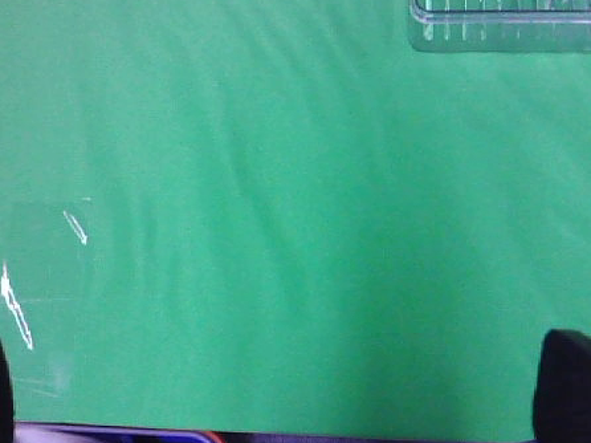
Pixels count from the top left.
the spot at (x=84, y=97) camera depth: 40.9 cm
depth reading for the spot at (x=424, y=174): 39.1 cm
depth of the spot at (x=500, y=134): 39.6 cm
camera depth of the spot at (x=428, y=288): 37.5 cm
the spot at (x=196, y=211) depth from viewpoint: 38.9 cm
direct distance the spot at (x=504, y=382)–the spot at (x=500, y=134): 14.3 cm
